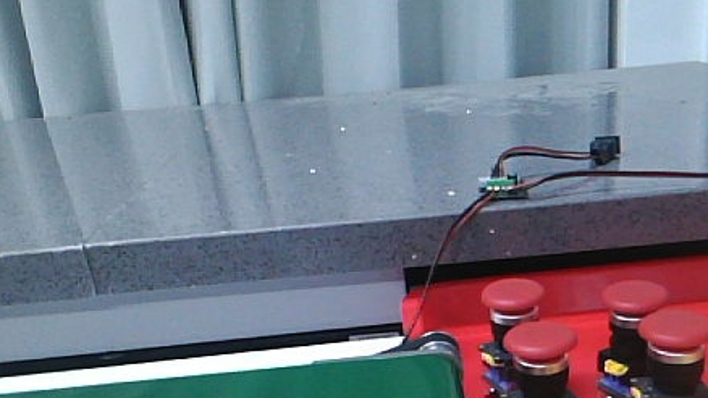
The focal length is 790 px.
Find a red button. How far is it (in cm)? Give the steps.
Position in the image: (534, 340)
Edges: (505, 342), (576, 342)
Size in the image = 576 - 505 = 71 px
Physical size: about 3.6 cm
Distance from the camera = focal length * physical size / size in the image = 790 * 3.6 / 71 = 40.1 cm
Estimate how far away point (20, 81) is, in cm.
114.2
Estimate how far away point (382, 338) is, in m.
0.61
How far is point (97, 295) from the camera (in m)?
0.57
